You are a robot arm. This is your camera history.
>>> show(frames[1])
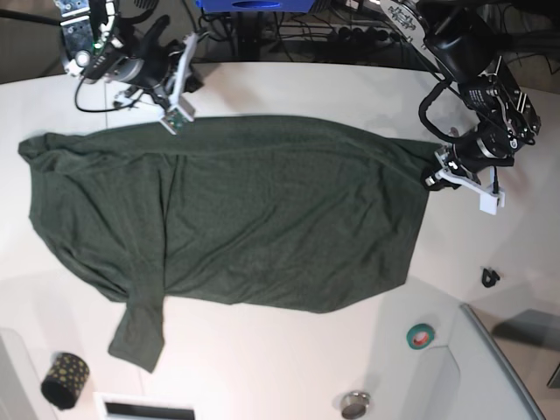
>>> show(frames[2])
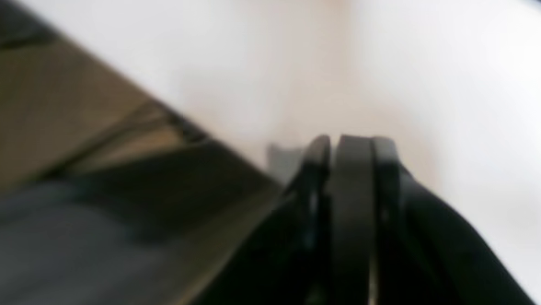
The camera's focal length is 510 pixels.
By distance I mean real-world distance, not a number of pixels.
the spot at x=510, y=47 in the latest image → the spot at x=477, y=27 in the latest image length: 1.0 centimeters
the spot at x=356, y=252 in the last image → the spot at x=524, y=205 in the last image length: 7.5 centimeters
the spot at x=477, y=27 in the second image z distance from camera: 13.1 centimeters
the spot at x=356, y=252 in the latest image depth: 8.5 centimeters
